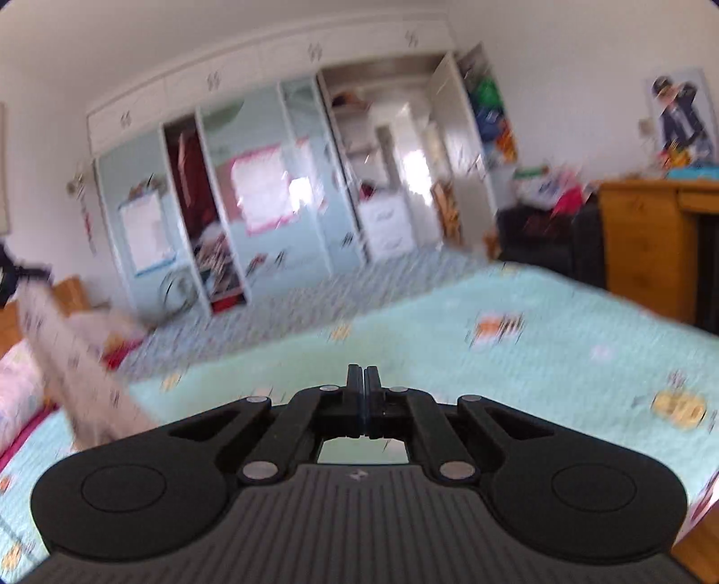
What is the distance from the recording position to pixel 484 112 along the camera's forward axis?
2.343 metres

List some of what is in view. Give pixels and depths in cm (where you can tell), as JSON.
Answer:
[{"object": "wooden desk", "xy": [647, 242], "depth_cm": 92.9}, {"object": "pale patterned cloth", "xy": [72, 359]}]

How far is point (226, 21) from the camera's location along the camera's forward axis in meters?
1.877

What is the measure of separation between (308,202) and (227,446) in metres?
2.521

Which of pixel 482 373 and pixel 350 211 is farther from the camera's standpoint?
pixel 350 211

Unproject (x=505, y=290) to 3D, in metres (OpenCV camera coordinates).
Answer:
(0.353, -0.007, 0.767)

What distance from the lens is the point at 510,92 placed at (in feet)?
6.790

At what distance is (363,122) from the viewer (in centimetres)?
243.1

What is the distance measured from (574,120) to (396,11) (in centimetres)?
174.9

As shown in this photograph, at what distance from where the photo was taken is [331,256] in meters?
2.579

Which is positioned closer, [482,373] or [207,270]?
[482,373]

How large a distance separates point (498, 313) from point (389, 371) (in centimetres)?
27.2

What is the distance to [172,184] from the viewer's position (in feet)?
7.404

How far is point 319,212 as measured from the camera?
248.4cm

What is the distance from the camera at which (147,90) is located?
196.7 centimetres

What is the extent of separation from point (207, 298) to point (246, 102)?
62.04 inches

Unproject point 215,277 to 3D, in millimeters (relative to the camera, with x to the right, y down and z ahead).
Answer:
(-1161, -132, 2512)

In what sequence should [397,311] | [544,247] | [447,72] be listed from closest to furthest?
[397,311] → [544,247] → [447,72]
